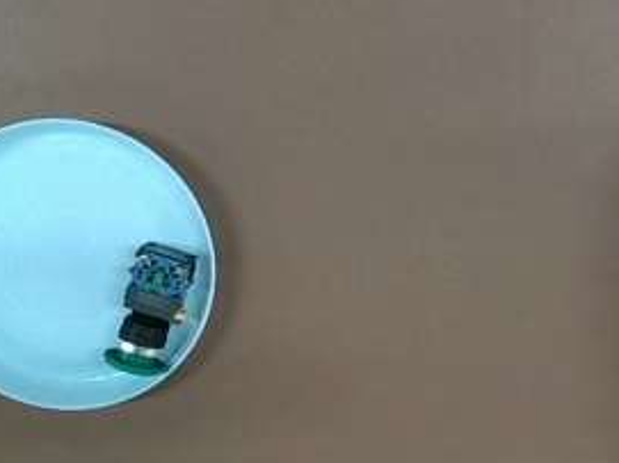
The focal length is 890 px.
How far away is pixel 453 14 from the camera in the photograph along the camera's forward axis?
1.798 ft

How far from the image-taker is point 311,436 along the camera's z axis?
599mm

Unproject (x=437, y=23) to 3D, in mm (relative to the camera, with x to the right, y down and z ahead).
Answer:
(81, -130, 550)

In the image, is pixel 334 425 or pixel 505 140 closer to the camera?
pixel 505 140

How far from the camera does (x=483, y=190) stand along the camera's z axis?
563 mm

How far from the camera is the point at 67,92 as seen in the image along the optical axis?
57.8 cm

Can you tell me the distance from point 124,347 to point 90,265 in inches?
2.47

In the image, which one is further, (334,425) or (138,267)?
(334,425)

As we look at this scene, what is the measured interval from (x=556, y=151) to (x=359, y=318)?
16.8 cm

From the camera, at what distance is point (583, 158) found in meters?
0.554

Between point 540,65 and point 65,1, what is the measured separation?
0.976 feet

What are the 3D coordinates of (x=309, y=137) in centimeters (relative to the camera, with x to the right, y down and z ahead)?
(0.2, -5.9, 56.8)

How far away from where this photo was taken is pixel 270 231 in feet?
1.901

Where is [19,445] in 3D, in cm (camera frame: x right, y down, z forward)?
(-19.0, 14.2, 61.7)

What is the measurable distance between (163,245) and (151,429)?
12.8 cm

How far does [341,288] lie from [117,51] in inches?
8.05

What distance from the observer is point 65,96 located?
57.8 centimetres

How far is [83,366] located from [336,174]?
0.682 feet

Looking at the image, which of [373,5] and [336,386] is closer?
[373,5]

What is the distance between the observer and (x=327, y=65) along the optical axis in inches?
22.05

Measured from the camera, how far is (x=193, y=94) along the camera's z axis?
0.571 metres
